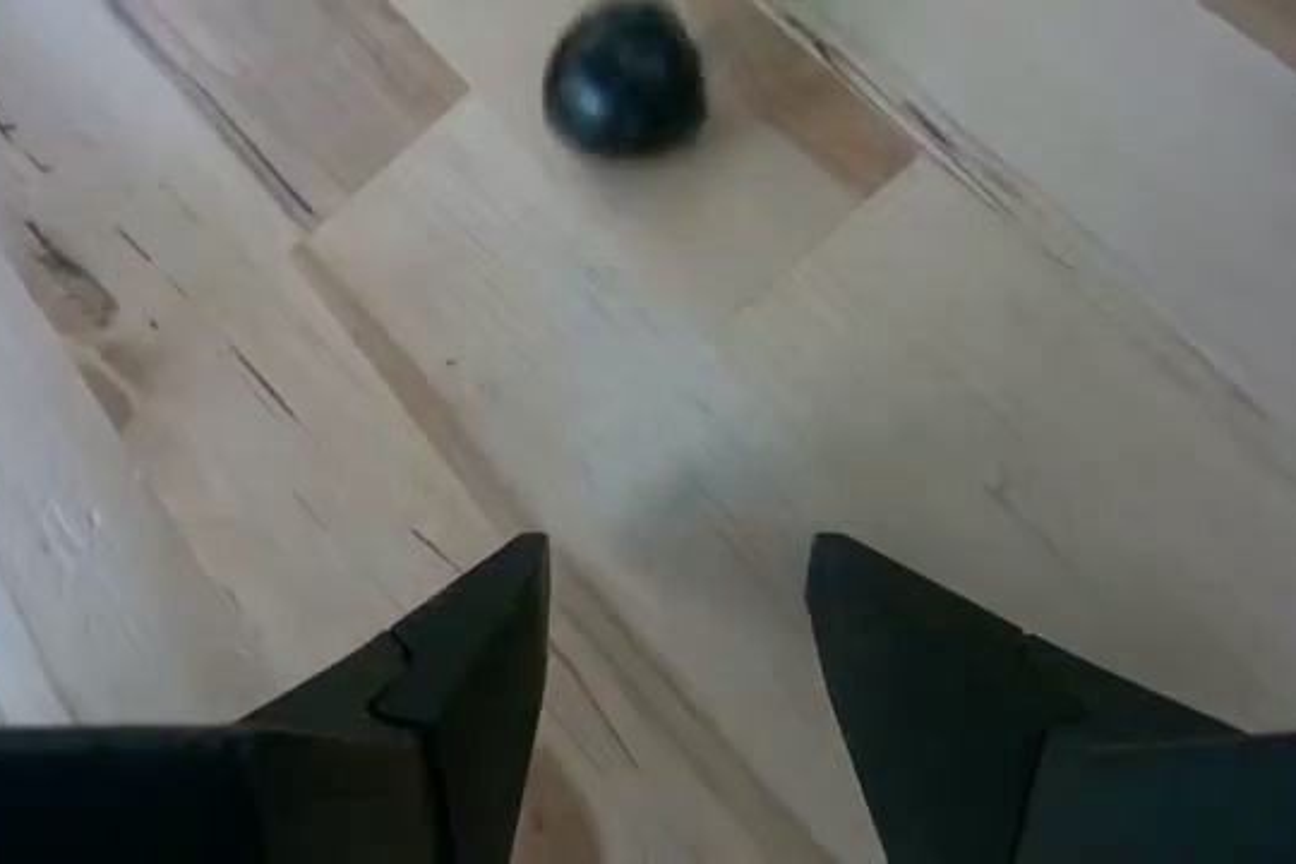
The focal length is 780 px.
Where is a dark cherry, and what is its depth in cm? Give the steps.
Location: (622, 73)
Edges: (546, 79), (702, 79)
Size in pixels = 702 − 546 = 156 px
Physical size ≈ 2.5 cm
Depth = focal length × physical size ÷ size in pixels = 780 × 2.5 ÷ 156 = 12.5 cm
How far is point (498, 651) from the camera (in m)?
0.075
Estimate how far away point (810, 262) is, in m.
0.122
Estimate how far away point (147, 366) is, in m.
0.143
